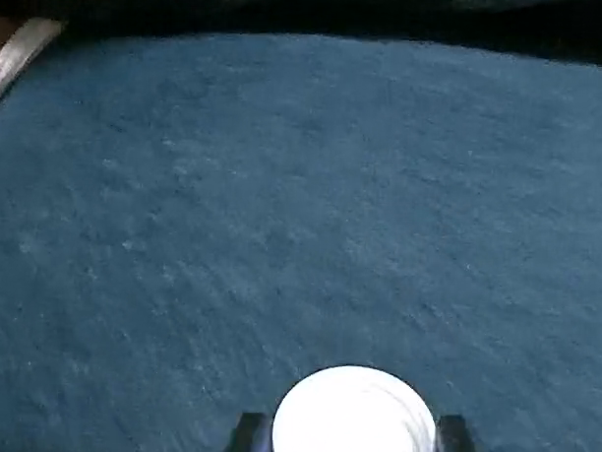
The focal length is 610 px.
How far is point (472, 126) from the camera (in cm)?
20.5
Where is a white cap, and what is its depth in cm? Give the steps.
Position in the image: (353, 440)
Edges: (271, 447), (435, 447)
Apparent size = 435 − 271 = 164 px
Real size ≈ 3.1 cm
Depth = focal length × real size / apparent size = 610 × 3.1 / 164 = 11.5 cm
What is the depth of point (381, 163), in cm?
18.2
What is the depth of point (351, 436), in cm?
11.4
